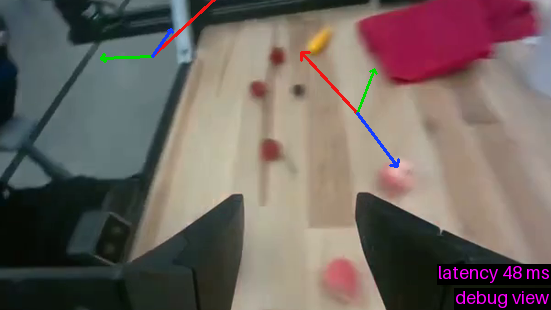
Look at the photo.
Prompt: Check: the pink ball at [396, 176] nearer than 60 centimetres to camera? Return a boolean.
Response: true

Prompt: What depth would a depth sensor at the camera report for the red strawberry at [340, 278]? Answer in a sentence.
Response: Its depth is about 24.1 centimetres.

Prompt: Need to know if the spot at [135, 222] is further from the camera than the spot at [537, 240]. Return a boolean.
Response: true

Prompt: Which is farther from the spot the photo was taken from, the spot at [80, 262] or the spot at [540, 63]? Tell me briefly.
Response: The spot at [540, 63], I'd say.

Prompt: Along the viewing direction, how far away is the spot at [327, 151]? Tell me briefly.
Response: 34.4 centimetres.

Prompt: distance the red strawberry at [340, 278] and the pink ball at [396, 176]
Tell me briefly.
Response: Around 11.2 centimetres, point to point.

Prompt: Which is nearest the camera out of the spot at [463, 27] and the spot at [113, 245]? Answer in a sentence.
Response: I'd say the spot at [113, 245].

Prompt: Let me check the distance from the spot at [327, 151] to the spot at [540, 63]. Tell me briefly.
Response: Roughly 25.7 centimetres in a straight line.

